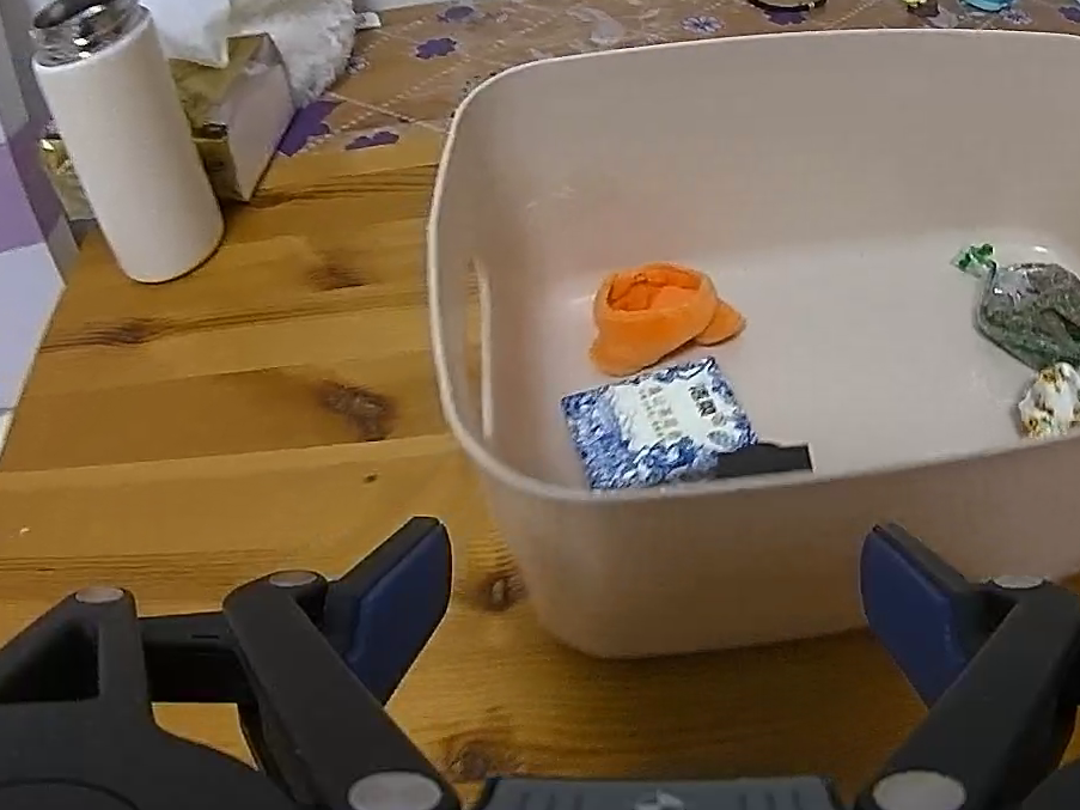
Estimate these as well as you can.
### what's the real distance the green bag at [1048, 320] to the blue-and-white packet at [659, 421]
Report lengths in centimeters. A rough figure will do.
17 cm

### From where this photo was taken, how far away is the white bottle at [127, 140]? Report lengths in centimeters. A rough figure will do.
36 cm

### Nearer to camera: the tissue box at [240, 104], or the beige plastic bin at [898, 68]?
the beige plastic bin

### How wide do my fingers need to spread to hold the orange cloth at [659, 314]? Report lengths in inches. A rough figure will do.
2 in

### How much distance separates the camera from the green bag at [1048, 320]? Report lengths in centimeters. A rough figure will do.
36 cm

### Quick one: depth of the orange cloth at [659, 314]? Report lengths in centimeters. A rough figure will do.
36 cm

